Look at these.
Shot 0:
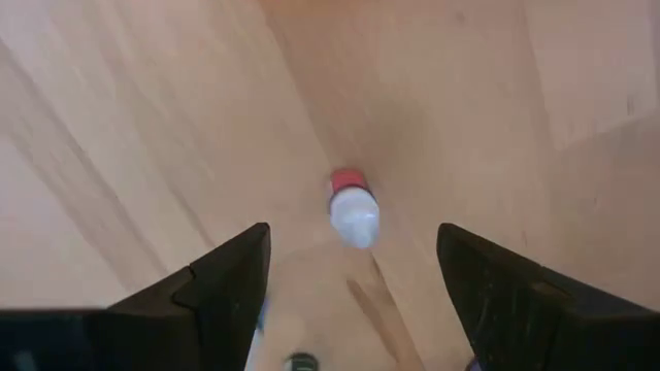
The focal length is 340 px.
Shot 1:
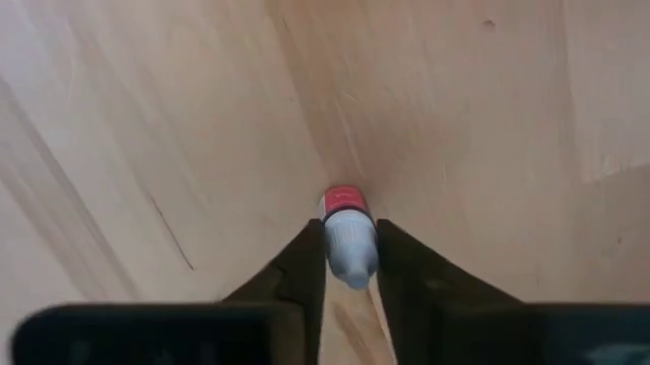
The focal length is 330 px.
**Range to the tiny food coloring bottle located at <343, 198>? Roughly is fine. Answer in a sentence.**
The image puts the tiny food coloring bottle located at <343, 198> at a depth of 12 cm.

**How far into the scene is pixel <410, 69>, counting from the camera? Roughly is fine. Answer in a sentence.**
Relative to the camera, pixel <410, 69> sits at a depth of 11 cm.

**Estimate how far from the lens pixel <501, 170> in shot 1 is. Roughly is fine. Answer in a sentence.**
Measured from the camera, pixel <501, 170> in shot 1 is 13 cm away.

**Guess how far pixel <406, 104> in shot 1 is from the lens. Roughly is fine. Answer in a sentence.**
The camera is separated from pixel <406, 104> in shot 1 by 12 cm.

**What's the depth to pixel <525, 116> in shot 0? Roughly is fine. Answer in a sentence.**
The image puts pixel <525, 116> in shot 0 at a depth of 14 cm.

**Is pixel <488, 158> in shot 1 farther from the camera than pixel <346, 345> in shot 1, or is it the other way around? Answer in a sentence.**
Between pixel <488, 158> in shot 1 and pixel <346, 345> in shot 1, the object deeper in the scene is pixel <346, 345> in shot 1.

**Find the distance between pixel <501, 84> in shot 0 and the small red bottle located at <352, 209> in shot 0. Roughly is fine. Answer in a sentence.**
The real-world distance between pixel <501, 84> in shot 0 and the small red bottle located at <352, 209> in shot 0 is approximately 8 cm.

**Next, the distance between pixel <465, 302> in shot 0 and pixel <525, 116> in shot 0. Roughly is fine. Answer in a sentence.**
The real-world distance between pixel <465, 302> in shot 0 and pixel <525, 116> in shot 0 is approximately 10 cm.

